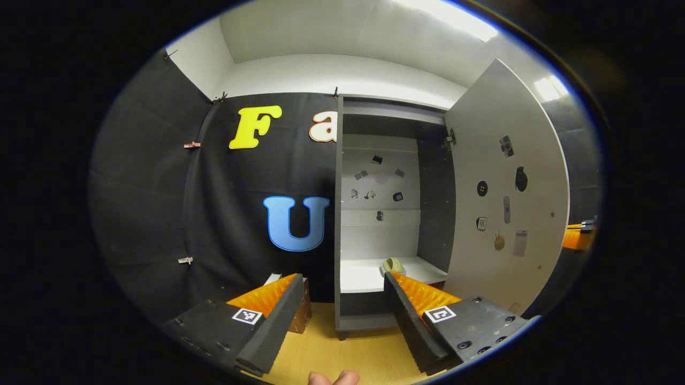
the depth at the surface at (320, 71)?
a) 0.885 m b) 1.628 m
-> a
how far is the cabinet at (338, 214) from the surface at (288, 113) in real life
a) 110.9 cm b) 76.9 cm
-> b
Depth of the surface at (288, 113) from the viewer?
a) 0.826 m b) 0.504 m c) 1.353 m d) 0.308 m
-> a
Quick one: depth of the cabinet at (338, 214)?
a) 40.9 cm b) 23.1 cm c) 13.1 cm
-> a
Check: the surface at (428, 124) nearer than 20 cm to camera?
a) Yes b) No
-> b
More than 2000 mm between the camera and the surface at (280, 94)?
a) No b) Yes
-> a
